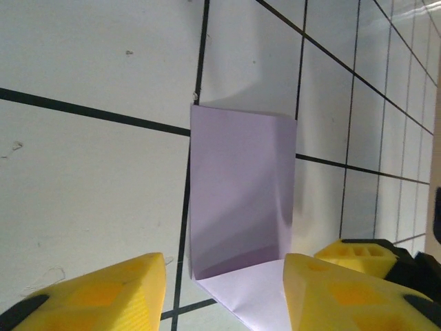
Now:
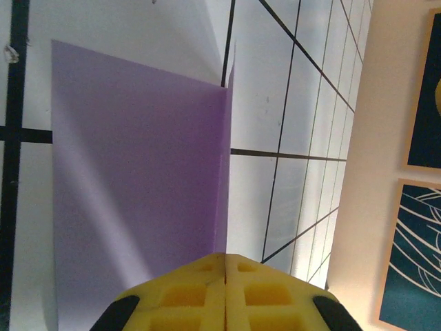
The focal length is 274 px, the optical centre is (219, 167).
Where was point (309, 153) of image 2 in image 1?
[379, 169]
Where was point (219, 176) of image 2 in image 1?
[297, 176]
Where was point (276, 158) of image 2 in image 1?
[344, 168]
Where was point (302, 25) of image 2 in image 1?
[360, 60]
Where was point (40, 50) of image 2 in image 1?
[204, 93]
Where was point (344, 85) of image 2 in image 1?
[414, 108]
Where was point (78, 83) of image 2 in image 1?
[218, 109]
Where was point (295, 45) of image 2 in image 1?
[354, 77]
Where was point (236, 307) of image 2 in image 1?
on the gripper
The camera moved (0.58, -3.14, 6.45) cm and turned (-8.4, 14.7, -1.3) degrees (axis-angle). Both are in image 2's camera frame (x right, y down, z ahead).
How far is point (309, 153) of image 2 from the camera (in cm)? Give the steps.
Match in image 1: (379, 169)
Lens distortion: small
Without the rotation = (379, 169) rotated by (8.4, -14.7, 1.3) degrees = (297, 133)
Shift in y = 133 - 153 = -20 px
Pixels from centre = 133 - 167 = -34 px
Depth = (focal length · move down - pixels from centre · move ahead) / shift = (274 · (-3.14) - (-34) · 6.45) / (-20) = (-860.36 - (-219.3)) / (-20) = -641.06 / (-20) = 32.1 cm
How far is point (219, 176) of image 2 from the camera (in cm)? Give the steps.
Match in image 1: (297, 176)
Lens distortion: small
Without the rotation = (297, 176) rotated by (8.4, -14.7, 1.3) degrees = (225, 137)
Shift in y = 137 - 176 = -39 px
Pixels from centre = 137 - 167 = -30 px
Depth = (focal length · move down - pixels from centre · move ahead) / shift = (274 · (-3.14) - (-30) · 6.45) / (-39) = (-860.36 - (-193.5)) / (-39) = -666.86 / (-39) = 17.1 cm
